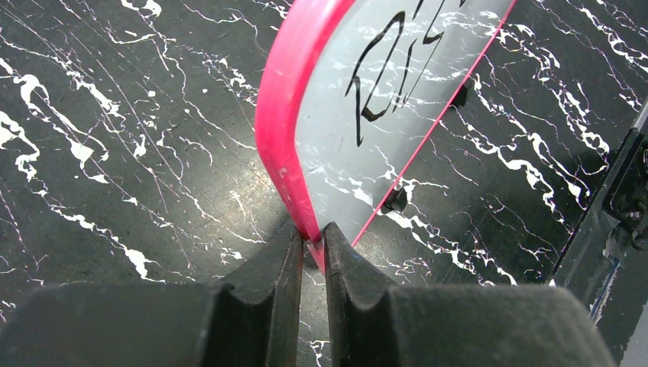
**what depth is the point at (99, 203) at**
roughly 28.5cm

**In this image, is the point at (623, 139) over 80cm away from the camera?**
no

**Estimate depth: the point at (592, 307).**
roughly 37.5cm

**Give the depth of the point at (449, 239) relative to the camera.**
roughly 35.1cm

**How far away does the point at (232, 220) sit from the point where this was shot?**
roughly 30.6cm

